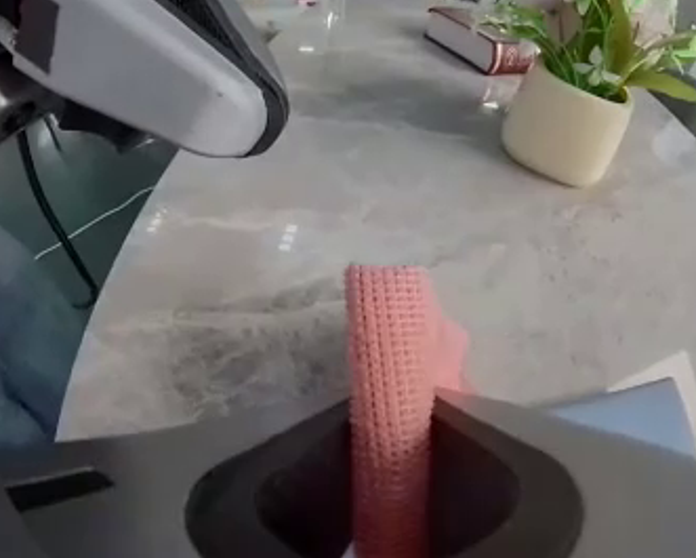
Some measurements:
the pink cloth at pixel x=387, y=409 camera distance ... 7.8 cm.
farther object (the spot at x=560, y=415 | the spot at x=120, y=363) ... The spot at x=120, y=363.
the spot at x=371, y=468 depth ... 7.7 cm.
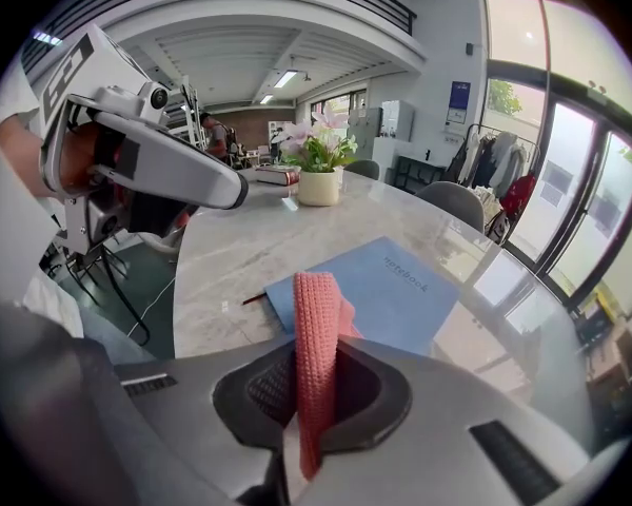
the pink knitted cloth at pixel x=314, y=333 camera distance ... 7.1 cm.
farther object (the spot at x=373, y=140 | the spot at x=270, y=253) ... The spot at x=373, y=140.
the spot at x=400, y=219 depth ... 33.9 cm.
